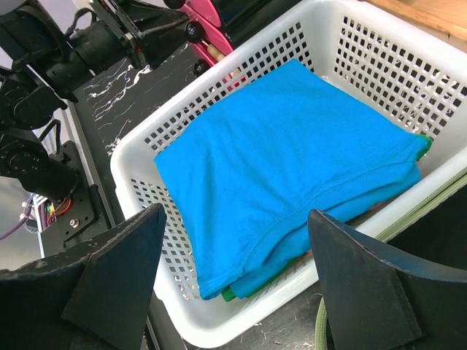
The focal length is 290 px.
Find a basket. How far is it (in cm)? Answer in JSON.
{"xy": [401, 71], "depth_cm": 30.4}
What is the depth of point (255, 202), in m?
0.282
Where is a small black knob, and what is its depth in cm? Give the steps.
Pixel: (195, 32)
Edge pixels: (185, 32), (204, 32)
Apparent size = 204 − 185 = 19 px
Real size ≈ 2.7 cm
Depth = focal length × real size ÷ apparent size = 290 × 2.7 ÷ 19 = 41.2 cm
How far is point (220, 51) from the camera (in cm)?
40.2
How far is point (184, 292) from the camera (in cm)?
27.0
